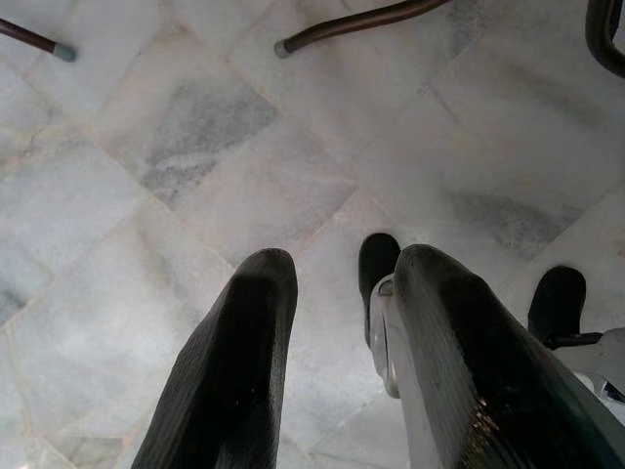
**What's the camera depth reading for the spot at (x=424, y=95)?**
66.0cm

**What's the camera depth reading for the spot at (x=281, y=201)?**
68.3cm

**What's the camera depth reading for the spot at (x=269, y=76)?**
68.0cm

